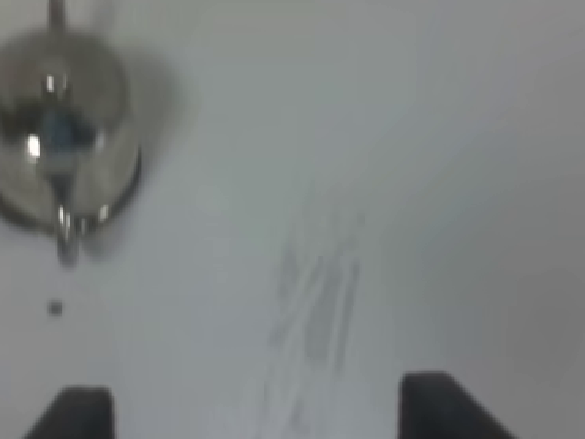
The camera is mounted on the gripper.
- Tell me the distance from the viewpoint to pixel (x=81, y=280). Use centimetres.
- around 53.2 cm
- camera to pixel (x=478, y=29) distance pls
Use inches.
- around 25.6 in
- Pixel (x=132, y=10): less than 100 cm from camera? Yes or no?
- yes
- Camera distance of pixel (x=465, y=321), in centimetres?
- around 57.3 cm
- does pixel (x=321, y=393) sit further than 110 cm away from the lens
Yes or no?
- no
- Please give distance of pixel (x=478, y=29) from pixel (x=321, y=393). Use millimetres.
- around 272 mm
